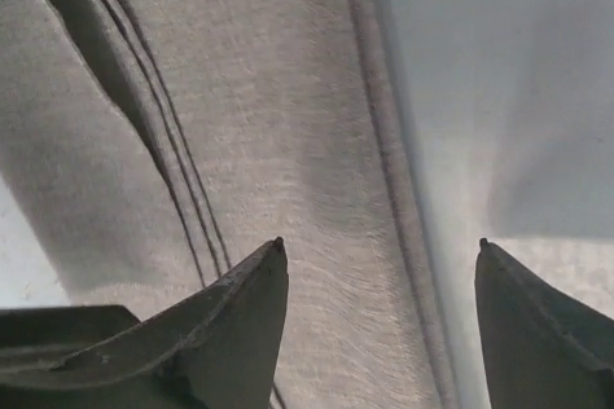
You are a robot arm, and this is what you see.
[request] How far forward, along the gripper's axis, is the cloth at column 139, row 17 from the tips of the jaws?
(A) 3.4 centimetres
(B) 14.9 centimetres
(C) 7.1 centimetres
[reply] C
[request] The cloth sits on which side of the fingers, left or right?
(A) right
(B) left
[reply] B
